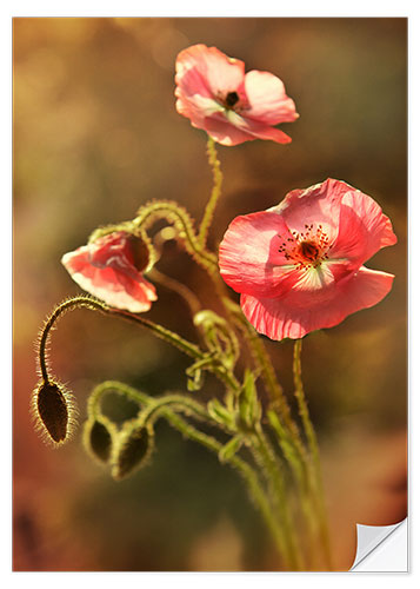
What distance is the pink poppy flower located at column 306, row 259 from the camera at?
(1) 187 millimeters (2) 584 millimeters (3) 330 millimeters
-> 3
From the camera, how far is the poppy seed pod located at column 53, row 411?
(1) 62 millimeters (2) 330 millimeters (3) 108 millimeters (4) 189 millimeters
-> 2
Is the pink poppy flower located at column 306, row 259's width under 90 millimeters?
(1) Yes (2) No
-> 1
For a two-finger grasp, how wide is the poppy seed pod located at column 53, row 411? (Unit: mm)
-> 14 millimeters
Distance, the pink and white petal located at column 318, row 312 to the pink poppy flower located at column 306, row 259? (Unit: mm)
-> 19 millimeters
